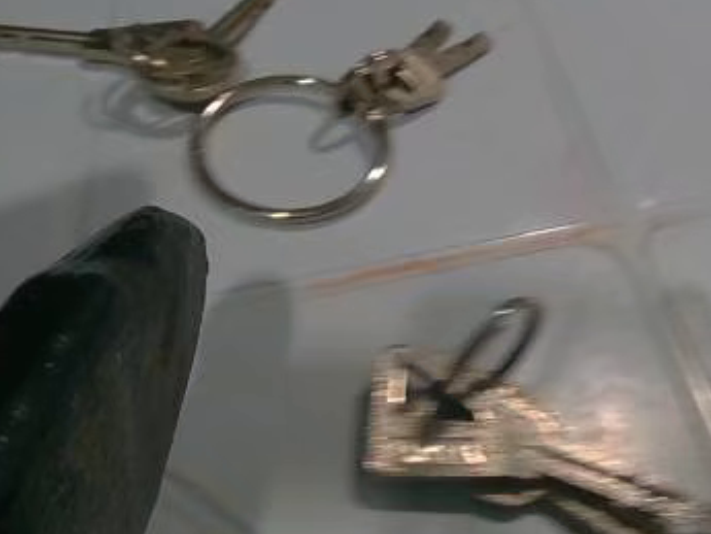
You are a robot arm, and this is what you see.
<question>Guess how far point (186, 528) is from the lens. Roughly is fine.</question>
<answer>0.12 meters or so.</answer>
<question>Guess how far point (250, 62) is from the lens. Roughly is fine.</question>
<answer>0.19 meters or so.</answer>
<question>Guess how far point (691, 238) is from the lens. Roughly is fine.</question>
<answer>0.17 meters or so.</answer>
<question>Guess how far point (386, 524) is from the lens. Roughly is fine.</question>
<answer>0.12 meters or so.</answer>
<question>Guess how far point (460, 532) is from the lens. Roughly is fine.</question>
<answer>0.12 meters or so.</answer>
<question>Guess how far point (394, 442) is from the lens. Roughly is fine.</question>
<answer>0.13 meters or so.</answer>
